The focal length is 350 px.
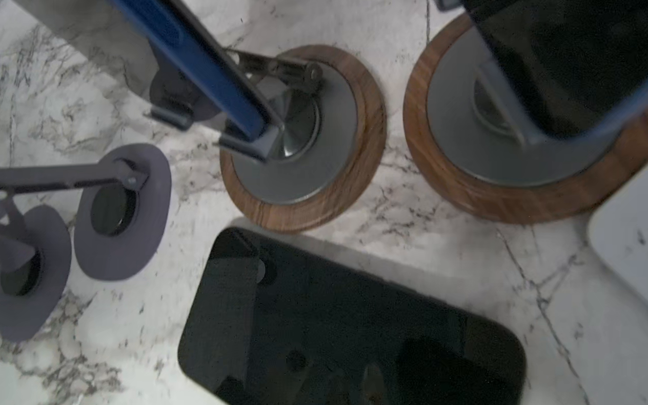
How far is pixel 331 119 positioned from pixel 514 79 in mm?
93

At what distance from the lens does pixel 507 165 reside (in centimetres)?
12.6

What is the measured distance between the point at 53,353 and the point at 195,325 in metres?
0.12

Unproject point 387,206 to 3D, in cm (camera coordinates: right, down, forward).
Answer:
(2.9, 0.2, 15.4)

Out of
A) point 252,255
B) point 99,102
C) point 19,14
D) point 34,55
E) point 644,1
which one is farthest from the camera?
point 19,14

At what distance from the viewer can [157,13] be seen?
73 millimetres

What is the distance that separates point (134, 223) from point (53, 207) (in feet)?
0.28

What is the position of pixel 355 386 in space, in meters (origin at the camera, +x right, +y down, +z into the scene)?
(0.013, 0.069, 0.140)

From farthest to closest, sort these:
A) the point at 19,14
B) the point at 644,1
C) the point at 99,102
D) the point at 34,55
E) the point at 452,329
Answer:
1. the point at 19,14
2. the point at 34,55
3. the point at 99,102
4. the point at 452,329
5. the point at 644,1

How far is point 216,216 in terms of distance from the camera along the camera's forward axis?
194 millimetres

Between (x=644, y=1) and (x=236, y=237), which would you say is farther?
(x=236, y=237)

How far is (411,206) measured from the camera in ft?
0.49

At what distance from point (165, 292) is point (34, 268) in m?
0.12

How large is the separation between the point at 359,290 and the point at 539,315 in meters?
0.07

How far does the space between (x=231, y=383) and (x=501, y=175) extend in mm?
145

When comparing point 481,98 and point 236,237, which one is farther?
point 236,237

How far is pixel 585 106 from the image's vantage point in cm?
6.2

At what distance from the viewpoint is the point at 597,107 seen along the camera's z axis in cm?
6.0

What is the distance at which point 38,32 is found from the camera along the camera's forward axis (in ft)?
1.06

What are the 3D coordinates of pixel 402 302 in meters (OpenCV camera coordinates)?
(0.032, 0.037, 0.136)

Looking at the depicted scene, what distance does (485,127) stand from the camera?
0.432 ft

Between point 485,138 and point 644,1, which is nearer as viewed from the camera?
point 644,1

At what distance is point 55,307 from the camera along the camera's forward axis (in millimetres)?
234
